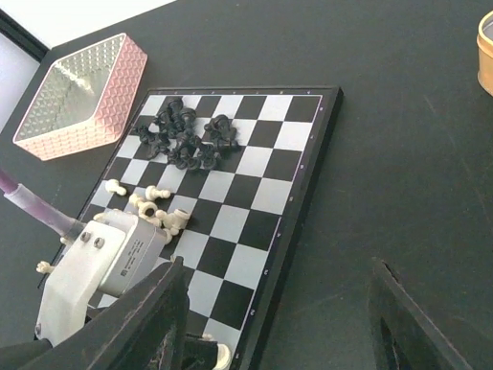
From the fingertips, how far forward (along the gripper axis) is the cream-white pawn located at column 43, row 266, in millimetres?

around 215 mm

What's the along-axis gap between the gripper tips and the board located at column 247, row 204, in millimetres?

around 213 mm

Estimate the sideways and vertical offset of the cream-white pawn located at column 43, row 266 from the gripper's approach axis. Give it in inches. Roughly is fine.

left: 9 in, then down: 8 in

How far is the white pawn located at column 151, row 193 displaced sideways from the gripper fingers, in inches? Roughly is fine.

left: 5 in

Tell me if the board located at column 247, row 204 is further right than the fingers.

no

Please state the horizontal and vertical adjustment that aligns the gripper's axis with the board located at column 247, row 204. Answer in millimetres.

left: 24 mm, then down: 121 mm

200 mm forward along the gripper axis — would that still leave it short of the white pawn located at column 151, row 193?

yes

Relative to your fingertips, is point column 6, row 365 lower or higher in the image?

lower

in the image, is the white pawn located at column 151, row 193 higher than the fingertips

yes

